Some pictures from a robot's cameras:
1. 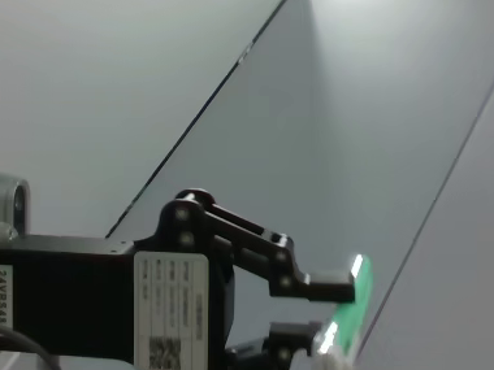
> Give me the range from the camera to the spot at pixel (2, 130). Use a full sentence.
The spot at pixel (2, 130) sits 0.896m from the camera.
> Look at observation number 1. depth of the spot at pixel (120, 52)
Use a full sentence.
The distance from the camera to the spot at pixel (120, 52) comes out to 1.003m.
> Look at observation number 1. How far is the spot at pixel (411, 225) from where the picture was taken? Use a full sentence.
The distance from the camera to the spot at pixel (411, 225) comes out to 0.761m.
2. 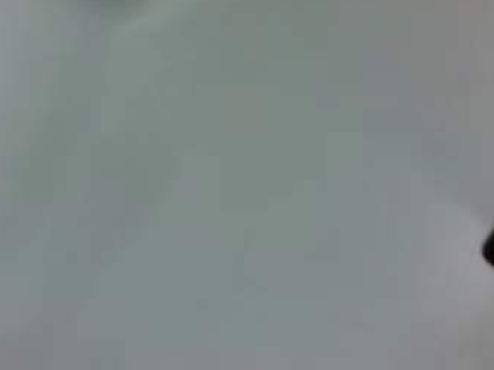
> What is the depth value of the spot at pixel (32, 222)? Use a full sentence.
Seen from the camera, the spot at pixel (32, 222) lies at a depth of 0.248m.
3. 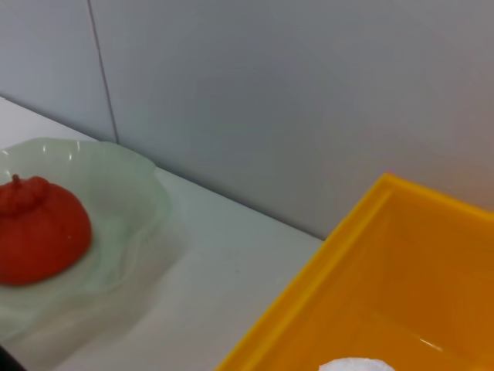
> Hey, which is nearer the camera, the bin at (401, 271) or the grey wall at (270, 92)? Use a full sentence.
Looking at the bin at (401, 271) and the grey wall at (270, 92), the camera sits closer to the bin.
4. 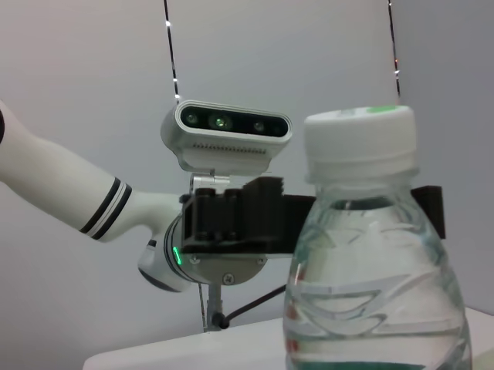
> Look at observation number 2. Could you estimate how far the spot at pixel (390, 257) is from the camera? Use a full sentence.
From where the picture was taken, the spot at pixel (390, 257) is about 0.216m away.
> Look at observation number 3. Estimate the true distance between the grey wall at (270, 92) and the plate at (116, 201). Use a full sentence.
A straight line from the grey wall at (270, 92) to the plate at (116, 201) would be 0.169m long.
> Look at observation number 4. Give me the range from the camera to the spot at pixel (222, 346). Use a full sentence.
From the look of it, the spot at pixel (222, 346) is 0.723m from the camera.
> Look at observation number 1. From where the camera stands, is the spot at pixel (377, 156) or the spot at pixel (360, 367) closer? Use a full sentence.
When the spot at pixel (377, 156) and the spot at pixel (360, 367) are compared by distance to the camera, the closer is the spot at pixel (360, 367).
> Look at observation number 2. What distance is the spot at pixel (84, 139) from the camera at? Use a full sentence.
The spot at pixel (84, 139) is at a depth of 0.245m.
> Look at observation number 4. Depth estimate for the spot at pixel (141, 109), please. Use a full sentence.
Looking through the camera, the spot at pixel (141, 109) is about 0.804m away.
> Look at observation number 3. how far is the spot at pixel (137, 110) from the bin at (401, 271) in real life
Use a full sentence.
The distance of the bin at (401, 271) from the spot at pixel (137, 110) is about 0.318m.
